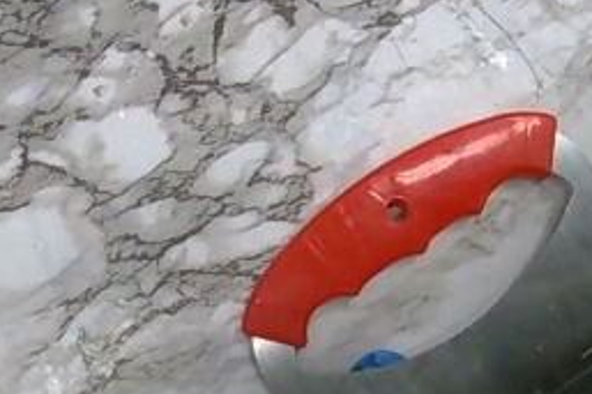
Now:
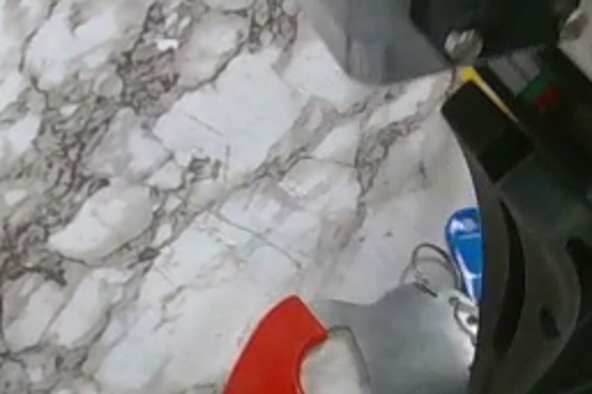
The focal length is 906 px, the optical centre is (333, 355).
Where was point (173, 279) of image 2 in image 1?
[407, 57]
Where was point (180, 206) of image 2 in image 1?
out of view
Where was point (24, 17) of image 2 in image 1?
out of view
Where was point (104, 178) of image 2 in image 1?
out of view
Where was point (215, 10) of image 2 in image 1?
out of view
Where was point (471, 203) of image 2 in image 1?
out of view
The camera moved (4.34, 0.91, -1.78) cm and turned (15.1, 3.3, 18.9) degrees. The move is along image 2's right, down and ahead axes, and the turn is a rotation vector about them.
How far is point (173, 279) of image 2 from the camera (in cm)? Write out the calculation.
Same point in image 1: (407, 57)
Lens distortion: small
Without the rotation = (407, 57) rotated by (-15.1, -3.3, -18.9) degrees = (296, 303)
Shift in x = 296 - 173 = 123 px
Pixels from centre = 296 - 333 = -37 px
Depth = (focal length * move right - pixels from centre * move ahead) / shift = (906 * 4.34 - (-37) * (-1.78)) / 123 = (3932.04 - 65.86) / 123 = 3866.18 / 123 = 31.4 cm
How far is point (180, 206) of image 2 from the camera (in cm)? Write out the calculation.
Same point in image 1: out of view, so can't triangulate
Estimated depth: about 33.0 cm
